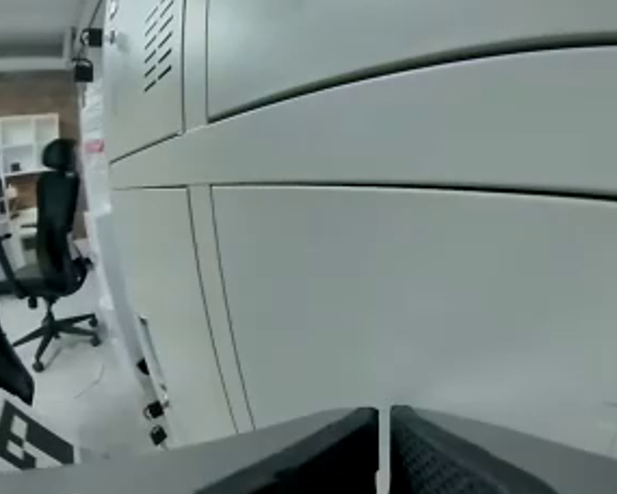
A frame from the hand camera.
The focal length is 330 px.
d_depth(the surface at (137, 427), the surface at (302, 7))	119.9 cm
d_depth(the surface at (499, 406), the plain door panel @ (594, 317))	2.2 cm
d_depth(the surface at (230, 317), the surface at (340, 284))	8.0 cm
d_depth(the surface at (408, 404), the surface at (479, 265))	2.8 cm
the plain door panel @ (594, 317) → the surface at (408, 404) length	6.8 cm
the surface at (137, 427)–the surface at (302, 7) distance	166.0 cm
